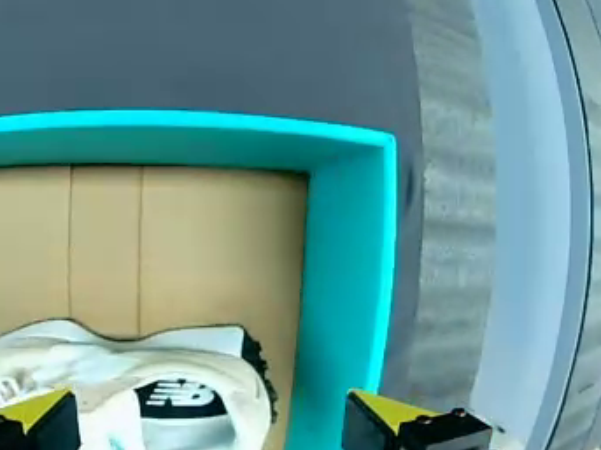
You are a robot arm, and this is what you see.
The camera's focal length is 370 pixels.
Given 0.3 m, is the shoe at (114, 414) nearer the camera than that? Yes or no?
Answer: Yes.
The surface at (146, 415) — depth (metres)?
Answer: I'd estimate 0.250 m.
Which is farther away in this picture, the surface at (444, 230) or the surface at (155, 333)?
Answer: The farther one is the surface at (444, 230).
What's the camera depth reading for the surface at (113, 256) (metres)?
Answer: 0.282 m or so.
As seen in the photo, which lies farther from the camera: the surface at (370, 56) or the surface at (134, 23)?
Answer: It's the surface at (370, 56).
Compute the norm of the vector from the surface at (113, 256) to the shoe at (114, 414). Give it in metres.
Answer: Straight line: 0.143 m.
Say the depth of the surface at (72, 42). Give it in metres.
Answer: 0.271 m, roughly.
